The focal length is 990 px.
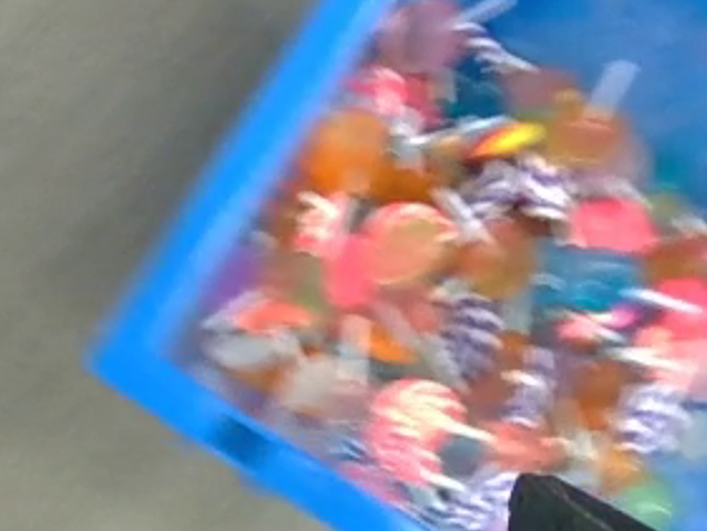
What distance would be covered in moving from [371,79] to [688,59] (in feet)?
0.267

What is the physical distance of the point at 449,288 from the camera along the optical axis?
293mm

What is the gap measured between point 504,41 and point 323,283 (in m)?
0.086

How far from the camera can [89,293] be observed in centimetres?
31.1

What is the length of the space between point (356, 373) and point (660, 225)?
4.02 inches

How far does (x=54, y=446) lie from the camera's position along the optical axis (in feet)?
1.008

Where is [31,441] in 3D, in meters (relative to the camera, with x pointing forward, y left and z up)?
(0.307, 0.104, -0.057)

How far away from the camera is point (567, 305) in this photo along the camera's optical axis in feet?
0.992

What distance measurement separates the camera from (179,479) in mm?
312

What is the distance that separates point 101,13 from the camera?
316 mm

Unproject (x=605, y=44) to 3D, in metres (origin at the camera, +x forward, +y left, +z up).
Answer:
(0.273, -0.065, 0.057)

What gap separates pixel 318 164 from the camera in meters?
0.277

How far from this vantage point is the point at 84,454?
12.15 inches

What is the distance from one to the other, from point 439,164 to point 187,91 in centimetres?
8.7

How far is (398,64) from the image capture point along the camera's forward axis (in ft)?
0.947

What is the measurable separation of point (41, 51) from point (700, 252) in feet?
0.705

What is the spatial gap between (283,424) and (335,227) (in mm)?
61

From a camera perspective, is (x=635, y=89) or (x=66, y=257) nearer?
(x=635, y=89)

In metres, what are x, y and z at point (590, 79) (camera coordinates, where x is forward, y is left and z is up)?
(0.290, -0.065, 0.051)

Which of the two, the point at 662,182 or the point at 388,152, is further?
the point at 662,182
